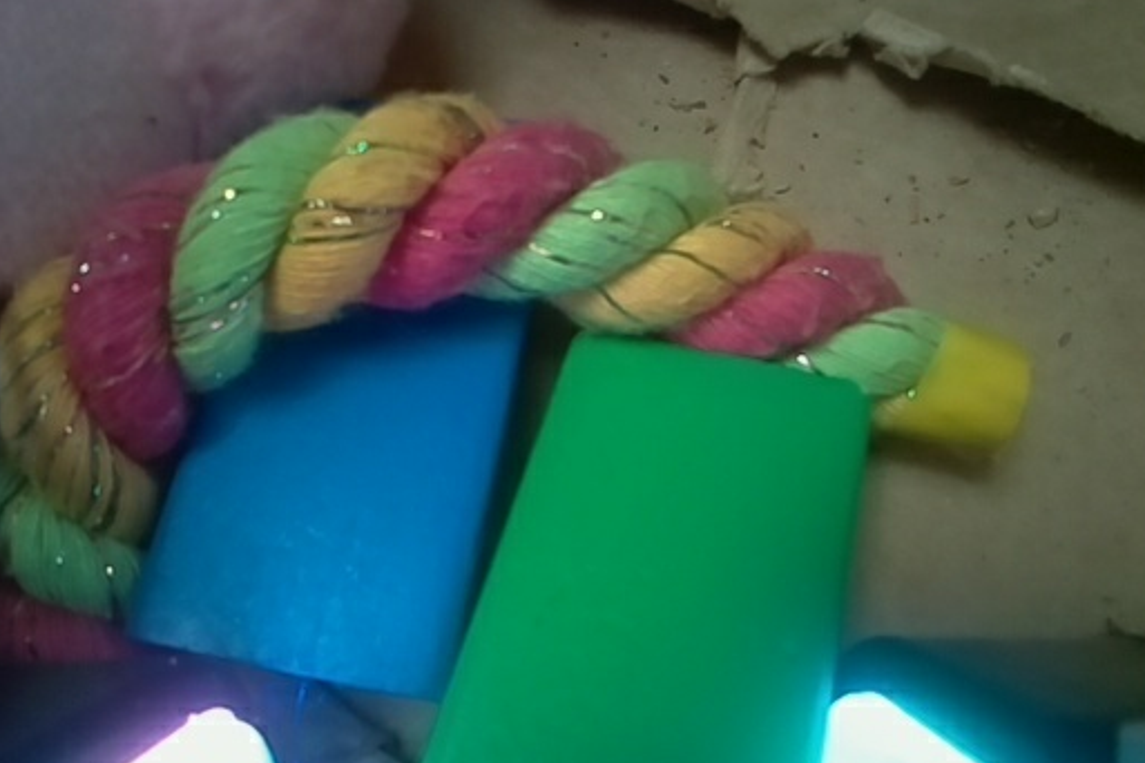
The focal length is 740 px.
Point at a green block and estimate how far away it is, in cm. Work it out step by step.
Location: (650, 665)
Edges: (462, 650), (823, 722)
Apparent size = sqrt((823 - 462)^2 + (722 - 650)^2) = 368 px
True size ≈ 3.4 cm
Distance = focal length * true size / apparent size = 740 * 3.4 / 368 = 6.8 cm
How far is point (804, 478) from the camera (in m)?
0.074
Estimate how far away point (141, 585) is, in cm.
7.3
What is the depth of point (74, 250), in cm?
7.1
